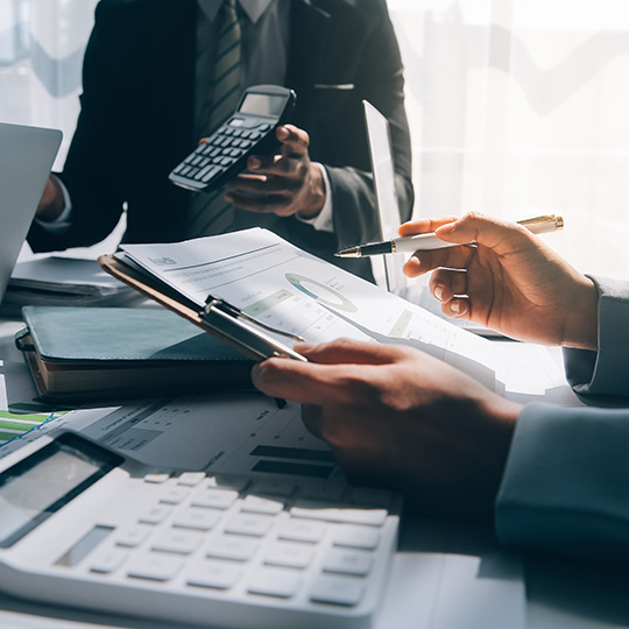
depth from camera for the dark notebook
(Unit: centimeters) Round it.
54 cm

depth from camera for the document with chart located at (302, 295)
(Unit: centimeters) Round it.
57 cm

